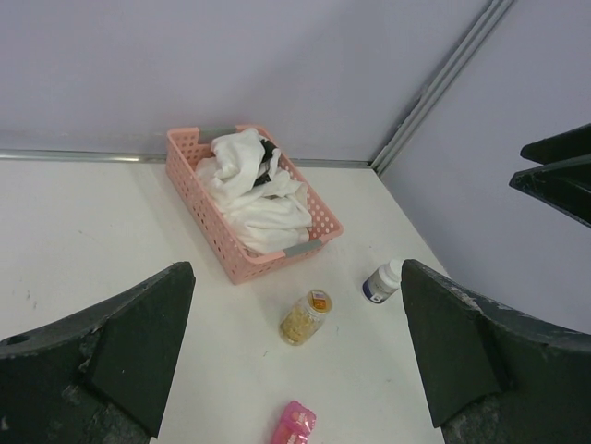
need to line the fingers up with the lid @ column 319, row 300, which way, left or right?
Right, judging by the image.
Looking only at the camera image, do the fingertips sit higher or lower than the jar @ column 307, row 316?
In the camera image, the fingertips appear higher than the jar @ column 307, row 316.
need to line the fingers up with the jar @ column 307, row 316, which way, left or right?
Right, judging by the image.
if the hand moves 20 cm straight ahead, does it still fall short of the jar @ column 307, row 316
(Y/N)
N
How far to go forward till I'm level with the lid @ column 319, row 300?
0.152 m.
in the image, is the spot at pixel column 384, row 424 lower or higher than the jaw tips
In the image, the spot at pixel column 384, row 424 appears lower than the jaw tips.
